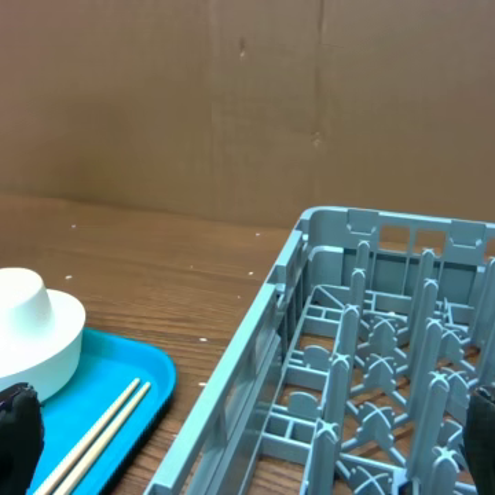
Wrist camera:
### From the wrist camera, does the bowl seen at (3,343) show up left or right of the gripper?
left

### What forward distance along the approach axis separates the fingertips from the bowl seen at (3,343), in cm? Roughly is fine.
about 19 centimetres

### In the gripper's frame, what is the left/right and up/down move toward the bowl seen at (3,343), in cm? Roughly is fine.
left: 18 centimetres; down: 12 centimetres

